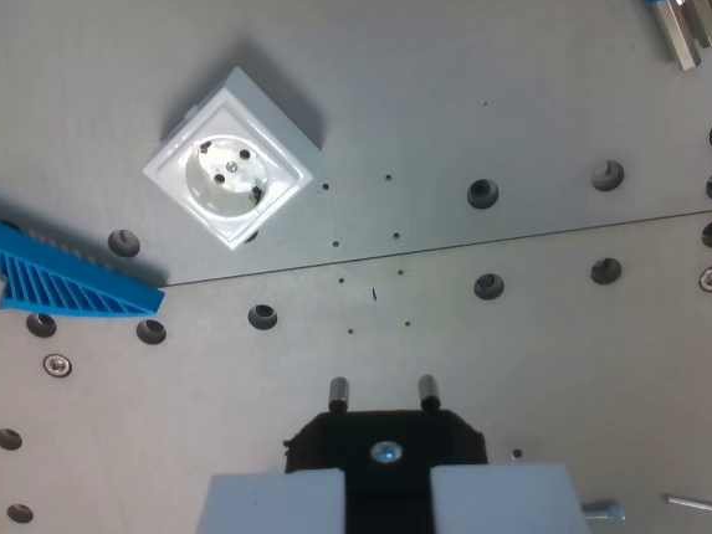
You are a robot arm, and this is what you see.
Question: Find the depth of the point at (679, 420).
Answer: Around 19.9 inches

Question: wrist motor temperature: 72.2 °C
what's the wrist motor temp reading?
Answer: The wrist motor is at 72.2 °C.

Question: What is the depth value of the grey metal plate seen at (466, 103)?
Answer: Around 16.2 inches

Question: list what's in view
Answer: white power socket, blue ribbed part, drilled metal plates, screws, gripper, thin metal rod

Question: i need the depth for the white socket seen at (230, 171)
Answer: Around 15.5 inches

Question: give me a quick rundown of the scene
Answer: The camera looks down on a grey metal work surface with drilled holes and a seam running across it. A square white power socket sits on the upper plate, with a blue ribbed part off to the left. The gripper, black in the middle with pale jaws, shows at the bottom.

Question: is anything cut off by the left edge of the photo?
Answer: Yes, a blue part runs out of frame there.

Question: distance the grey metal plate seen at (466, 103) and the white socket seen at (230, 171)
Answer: Around 5.0 inches

